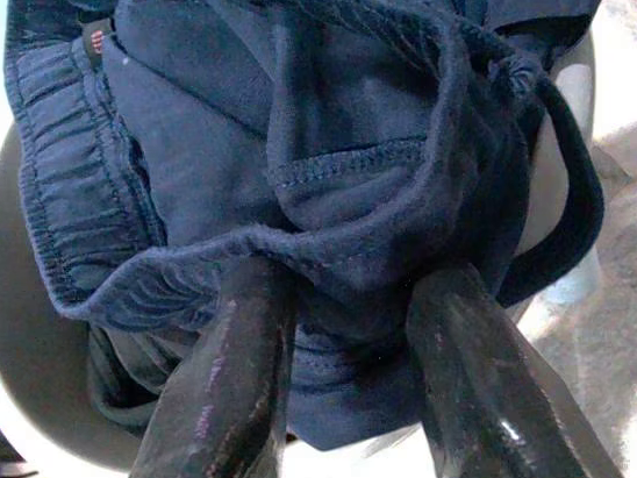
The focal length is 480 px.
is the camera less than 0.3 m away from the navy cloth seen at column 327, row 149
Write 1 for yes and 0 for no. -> 1
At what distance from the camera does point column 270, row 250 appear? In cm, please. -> Approximately 8.5 cm
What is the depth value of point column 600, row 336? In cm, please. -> Approximately 58.4 cm
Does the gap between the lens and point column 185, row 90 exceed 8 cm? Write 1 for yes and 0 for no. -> 1
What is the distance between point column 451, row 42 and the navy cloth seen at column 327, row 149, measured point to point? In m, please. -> Approximately 0.035 m
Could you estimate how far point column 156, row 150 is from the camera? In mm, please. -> Approximately 155 mm
